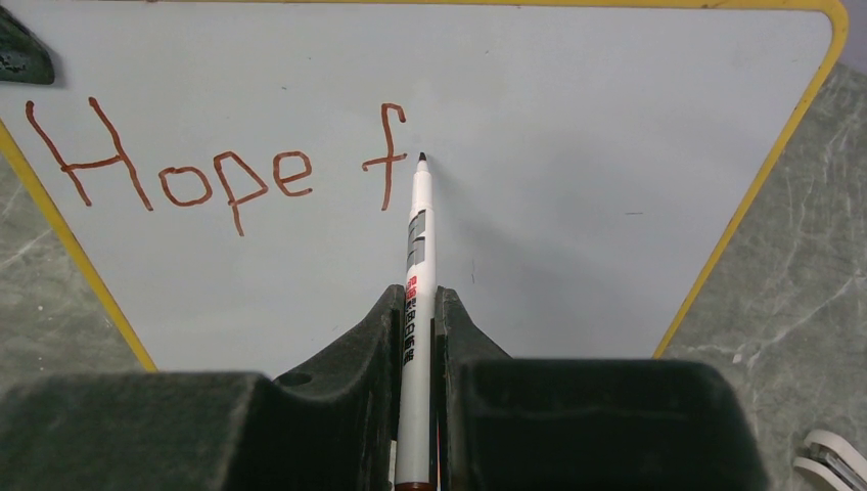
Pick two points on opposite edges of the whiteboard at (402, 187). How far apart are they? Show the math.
Physical size ~ 34.8 cm
Edge pixels: (27, 187), (756, 188)
Apparent size = sqrt((756 - 27)**2 + (188 - 187)**2) = 729 px
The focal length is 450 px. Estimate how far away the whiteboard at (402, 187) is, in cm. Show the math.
Depth = focal length * physical size / apparent size = 450 * 34.8 / 729 = 21.5 cm
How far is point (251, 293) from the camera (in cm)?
23.8
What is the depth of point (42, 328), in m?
0.327
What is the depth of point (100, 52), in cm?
15.6
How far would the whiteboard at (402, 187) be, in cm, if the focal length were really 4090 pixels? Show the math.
Depth = focal length * physical size / apparent size = 4090 * 34.8 / 729 = 195.2 cm
